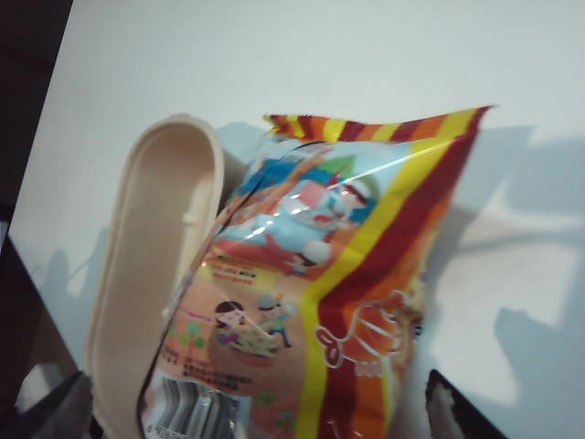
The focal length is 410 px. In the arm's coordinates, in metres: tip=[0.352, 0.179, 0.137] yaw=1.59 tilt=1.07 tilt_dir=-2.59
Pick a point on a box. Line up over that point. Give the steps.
Box: pixel (151, 275)
Spot straight below the gripper: (397, 374)
Gap right in the image: about -0.194 m
Gap up in the image: about 0.055 m
Image right, in the arm's axes = (cos(yaw), sin(yaw)) = (cos(1.59), sin(1.59)) = (-0.019, 1.000)
Image up, in the arm's axes = (-sin(yaw), cos(yaw)) = (-1.000, -0.019)
Move = gap right * image right + gap up * image up = -0.194 * (-0.019, 1.000) + 0.055 * (-1.000, -0.019) = (-0.051, -0.195) m
New position = tip + move = (0.352, 0.179) + (-0.051, -0.195) = (0.301, -0.016) m
Length of the move = sqrt((-0.051)^2 + (-0.195)^2) = 0.202 m
Lined up before the move (within 0.02 m)? 0.202 >= 0.02, so no
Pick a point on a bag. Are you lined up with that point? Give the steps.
Bag: pixel (338, 293)
Spot straight below the gripper: (397, 374)
Gap right in the image: about -0.005 m
Gap up in the image: about 0.024 m
Image right, in the arm's axes = (cos(yaw), sin(yaw)) = (cos(1.59), sin(1.59)) = (-0.019, 1.000)
Image up, in the arm's axes = (-sin(yaw), cos(yaw)) = (-1.000, -0.019)
Move = gap right * image right + gap up * image up = -0.005 * (-0.019, 1.000) + 0.024 * (-1.000, -0.019) = (-0.024, -0.005) m
New position = tip + move = (0.352, 0.179) + (-0.024, -0.005) = (0.328, 0.174) m
Length of the move = sqrt((-0.024)^2 + (-0.005)^2) = 0.025 m
Lined up (within 0.02 m)? 0.025 >= 0.02, so no
